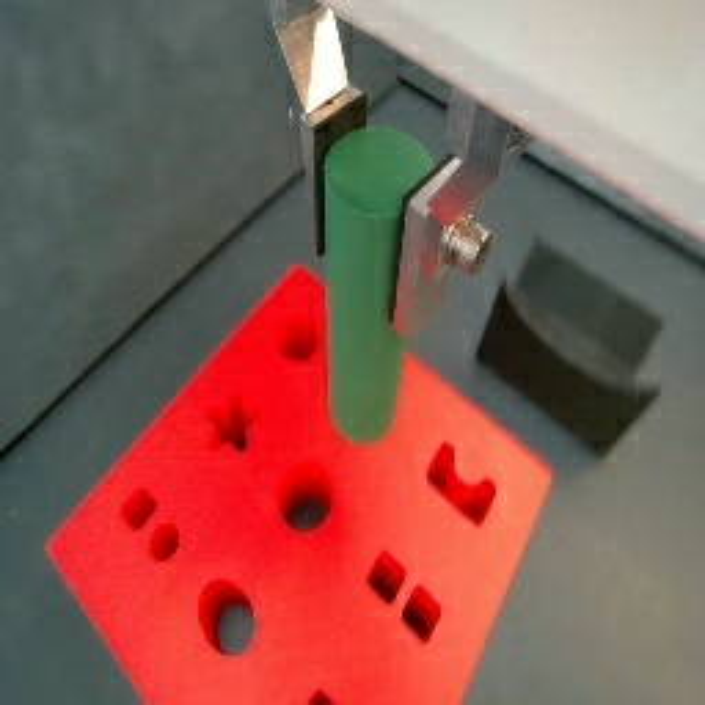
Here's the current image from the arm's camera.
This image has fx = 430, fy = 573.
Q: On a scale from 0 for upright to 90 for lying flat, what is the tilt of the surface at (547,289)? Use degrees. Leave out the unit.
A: 51
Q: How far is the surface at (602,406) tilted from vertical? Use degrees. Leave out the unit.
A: 1
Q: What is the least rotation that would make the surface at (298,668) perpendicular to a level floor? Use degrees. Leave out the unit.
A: 90
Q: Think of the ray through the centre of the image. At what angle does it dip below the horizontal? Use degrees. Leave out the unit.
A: 54
